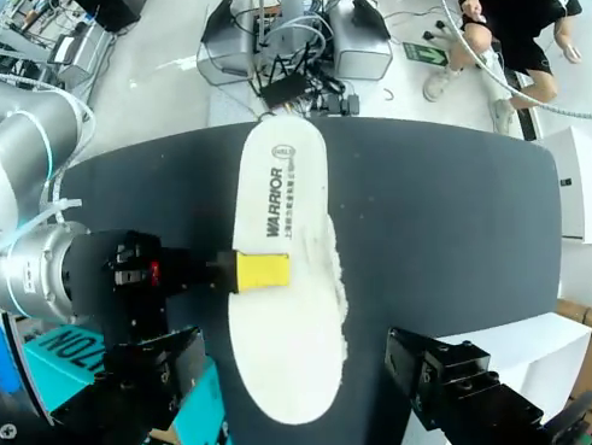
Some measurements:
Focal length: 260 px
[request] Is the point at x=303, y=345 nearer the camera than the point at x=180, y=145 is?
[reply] Yes.
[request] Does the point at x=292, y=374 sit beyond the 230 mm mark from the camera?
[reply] No.
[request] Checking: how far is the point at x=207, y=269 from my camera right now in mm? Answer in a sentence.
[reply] It's about 162 mm away.
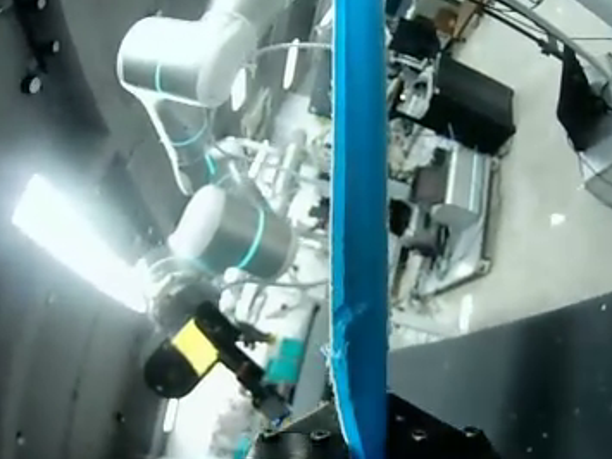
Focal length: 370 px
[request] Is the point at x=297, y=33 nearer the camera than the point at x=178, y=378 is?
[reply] No.
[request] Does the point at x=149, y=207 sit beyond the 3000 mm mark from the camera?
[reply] Yes.
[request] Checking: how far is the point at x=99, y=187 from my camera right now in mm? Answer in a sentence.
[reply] It's about 2969 mm away.
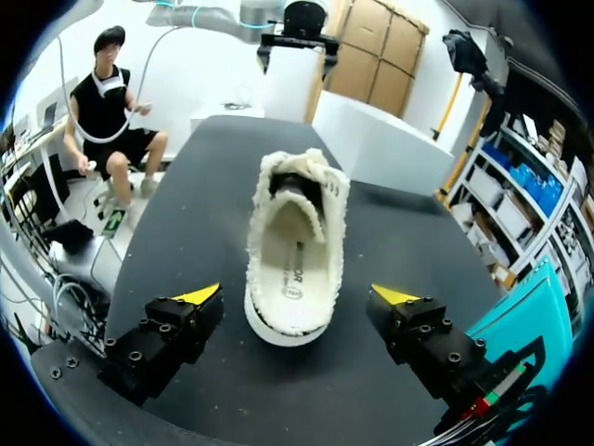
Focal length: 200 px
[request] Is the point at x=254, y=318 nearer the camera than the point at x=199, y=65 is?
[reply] Yes.
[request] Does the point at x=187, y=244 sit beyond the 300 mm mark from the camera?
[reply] No.
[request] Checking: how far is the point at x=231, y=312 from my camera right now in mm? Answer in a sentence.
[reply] It's about 155 mm away.
